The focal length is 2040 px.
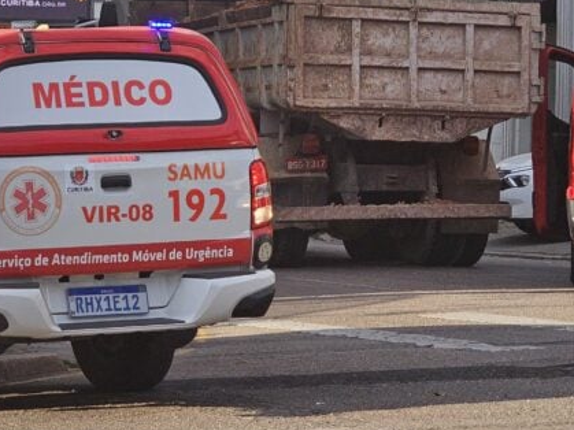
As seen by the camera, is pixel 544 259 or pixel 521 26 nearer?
pixel 521 26

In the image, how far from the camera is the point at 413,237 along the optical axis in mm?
20566

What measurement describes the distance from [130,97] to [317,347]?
3.33m

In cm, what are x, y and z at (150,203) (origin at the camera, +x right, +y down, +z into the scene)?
(-62, -5, 926)

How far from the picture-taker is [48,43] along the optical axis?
9.20m

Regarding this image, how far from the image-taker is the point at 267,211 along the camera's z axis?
9712 millimetres

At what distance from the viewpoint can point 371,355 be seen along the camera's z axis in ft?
38.7

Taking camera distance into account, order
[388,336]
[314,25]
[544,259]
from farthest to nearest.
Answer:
[544,259], [314,25], [388,336]

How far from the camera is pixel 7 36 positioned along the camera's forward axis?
9091 millimetres

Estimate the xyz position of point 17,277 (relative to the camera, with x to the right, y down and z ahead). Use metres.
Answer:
(-1.19, 0.28, 8.98)

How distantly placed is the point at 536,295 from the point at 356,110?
3075 mm

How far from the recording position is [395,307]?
49.5ft

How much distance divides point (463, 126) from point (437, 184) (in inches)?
35.3

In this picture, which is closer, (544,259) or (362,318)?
(362,318)

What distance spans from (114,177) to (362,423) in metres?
1.57

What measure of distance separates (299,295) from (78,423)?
7365 mm

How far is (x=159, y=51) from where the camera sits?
953 centimetres

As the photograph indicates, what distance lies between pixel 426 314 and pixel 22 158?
5.92 meters

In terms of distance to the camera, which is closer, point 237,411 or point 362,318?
point 237,411

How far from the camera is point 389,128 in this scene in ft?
62.4

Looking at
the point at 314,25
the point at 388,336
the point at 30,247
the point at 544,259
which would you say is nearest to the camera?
the point at 30,247

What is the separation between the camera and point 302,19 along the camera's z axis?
1845 cm

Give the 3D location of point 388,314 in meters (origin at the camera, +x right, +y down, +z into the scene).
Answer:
(0.72, 0.70, 14.46)
